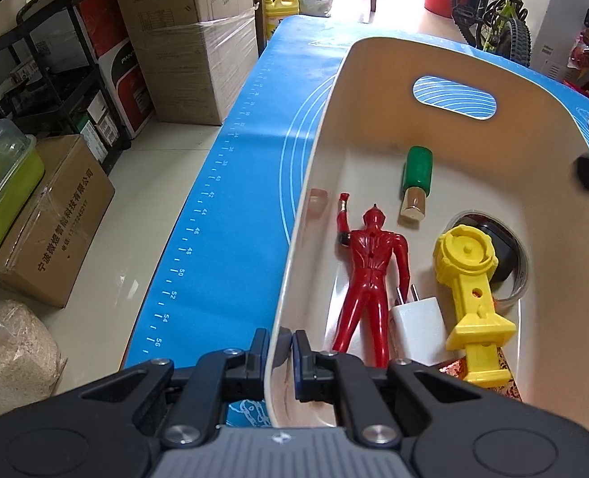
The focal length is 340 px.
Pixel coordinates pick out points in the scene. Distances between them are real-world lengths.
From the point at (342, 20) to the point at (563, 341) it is 59.1 centimetres.
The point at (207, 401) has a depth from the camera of 6.7 centimetres.
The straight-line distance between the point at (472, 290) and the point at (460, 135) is 17.5 centimetres.
